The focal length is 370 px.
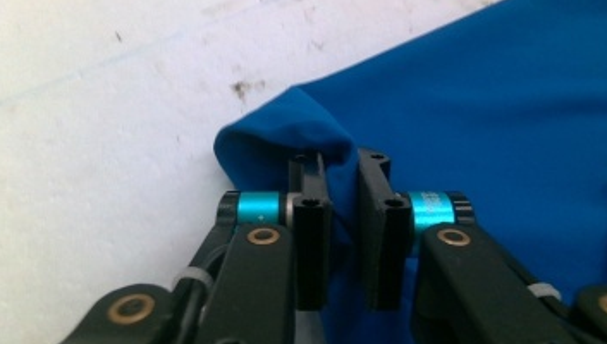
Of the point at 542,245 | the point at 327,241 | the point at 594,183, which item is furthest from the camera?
the point at 594,183

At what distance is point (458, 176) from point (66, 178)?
12.7cm

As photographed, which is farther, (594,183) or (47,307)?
(594,183)

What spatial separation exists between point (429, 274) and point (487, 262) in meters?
0.01

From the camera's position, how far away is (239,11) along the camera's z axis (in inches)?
6.65

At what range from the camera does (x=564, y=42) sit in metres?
0.18

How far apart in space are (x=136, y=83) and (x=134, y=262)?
71mm

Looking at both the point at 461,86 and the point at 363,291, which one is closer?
the point at 363,291

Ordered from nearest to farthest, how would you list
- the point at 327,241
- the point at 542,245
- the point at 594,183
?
1. the point at 327,241
2. the point at 542,245
3. the point at 594,183

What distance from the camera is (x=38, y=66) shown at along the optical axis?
0.464ft

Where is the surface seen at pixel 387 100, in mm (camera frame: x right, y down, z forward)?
(32, -27, 143)

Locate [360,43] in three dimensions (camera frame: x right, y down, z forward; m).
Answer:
(0.025, -0.056, 0.164)

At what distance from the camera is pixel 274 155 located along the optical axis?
0.11 m

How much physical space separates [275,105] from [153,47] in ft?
0.23

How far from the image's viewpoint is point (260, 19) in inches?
6.57

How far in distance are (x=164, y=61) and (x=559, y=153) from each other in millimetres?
155

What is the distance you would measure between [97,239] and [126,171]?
0.02m

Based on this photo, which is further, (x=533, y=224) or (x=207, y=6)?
(x=207, y=6)

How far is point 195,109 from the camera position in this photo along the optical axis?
137 mm

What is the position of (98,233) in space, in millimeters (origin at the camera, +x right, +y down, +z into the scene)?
(-60, 18, 109)

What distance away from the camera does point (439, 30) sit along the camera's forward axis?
0.559 ft

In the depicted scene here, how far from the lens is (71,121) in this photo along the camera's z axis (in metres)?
0.13

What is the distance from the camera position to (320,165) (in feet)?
0.32
